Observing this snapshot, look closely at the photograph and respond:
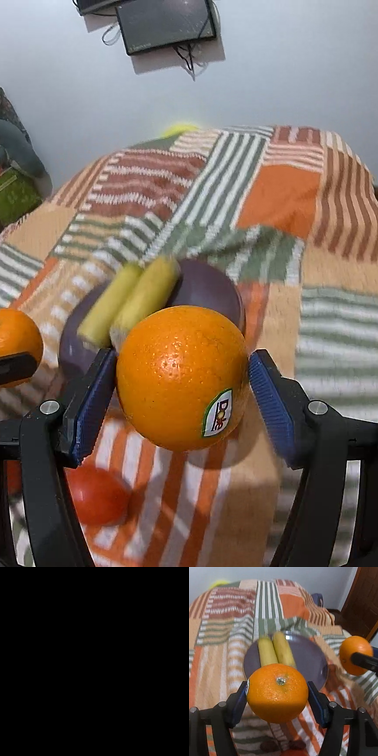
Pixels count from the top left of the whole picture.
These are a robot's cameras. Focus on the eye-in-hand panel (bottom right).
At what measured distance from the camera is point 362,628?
152.4 centimetres

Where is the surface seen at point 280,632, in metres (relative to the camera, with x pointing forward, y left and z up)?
(0.260, 0.007, 0.071)

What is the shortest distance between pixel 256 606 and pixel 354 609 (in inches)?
79.85

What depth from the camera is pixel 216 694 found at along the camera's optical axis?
0.186 meters

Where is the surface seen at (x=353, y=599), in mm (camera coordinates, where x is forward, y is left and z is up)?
(1475, -1347, 1141)

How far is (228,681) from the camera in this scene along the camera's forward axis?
0.194 m

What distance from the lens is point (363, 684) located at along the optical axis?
22.2 cm

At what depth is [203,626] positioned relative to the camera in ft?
0.850

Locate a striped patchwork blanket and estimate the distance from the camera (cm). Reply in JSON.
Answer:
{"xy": [216, 647], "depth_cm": 25.0}

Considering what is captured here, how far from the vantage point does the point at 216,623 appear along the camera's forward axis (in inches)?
10.93

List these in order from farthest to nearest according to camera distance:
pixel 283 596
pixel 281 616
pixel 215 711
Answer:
pixel 283 596
pixel 281 616
pixel 215 711

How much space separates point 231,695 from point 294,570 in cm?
145.7

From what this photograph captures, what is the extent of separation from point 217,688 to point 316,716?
0.665 ft

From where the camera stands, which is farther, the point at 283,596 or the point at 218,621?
the point at 283,596

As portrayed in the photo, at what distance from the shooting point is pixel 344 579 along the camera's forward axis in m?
1.282

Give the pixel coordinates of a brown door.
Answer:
(370, 588)

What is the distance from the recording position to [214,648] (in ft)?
0.811

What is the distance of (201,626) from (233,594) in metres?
0.179

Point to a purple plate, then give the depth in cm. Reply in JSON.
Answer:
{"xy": [309, 661], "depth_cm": 25.5}

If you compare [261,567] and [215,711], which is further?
[261,567]
